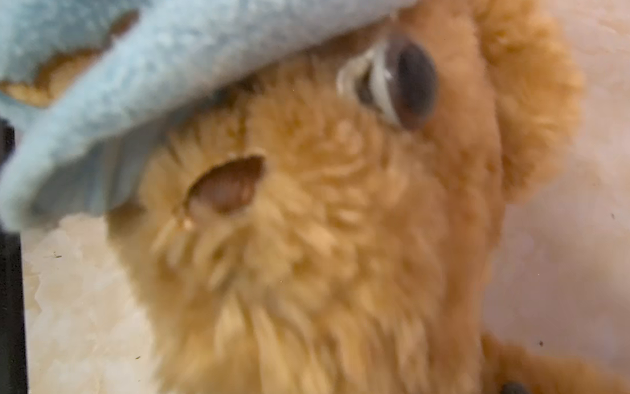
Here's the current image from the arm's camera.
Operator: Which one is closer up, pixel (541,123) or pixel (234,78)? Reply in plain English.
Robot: Pixel (234,78) is the nearer one.
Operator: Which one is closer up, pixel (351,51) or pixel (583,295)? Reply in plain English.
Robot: Pixel (351,51) is the nearer one.
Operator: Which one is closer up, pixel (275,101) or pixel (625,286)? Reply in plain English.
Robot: Pixel (275,101) is the nearer one.
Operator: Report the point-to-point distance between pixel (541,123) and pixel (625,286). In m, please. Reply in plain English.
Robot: Looks like 0.169 metres.
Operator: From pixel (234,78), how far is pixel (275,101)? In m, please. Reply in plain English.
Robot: About 0.006 metres, straight-line.
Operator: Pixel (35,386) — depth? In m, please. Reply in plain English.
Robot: 0.266 metres, roughly.
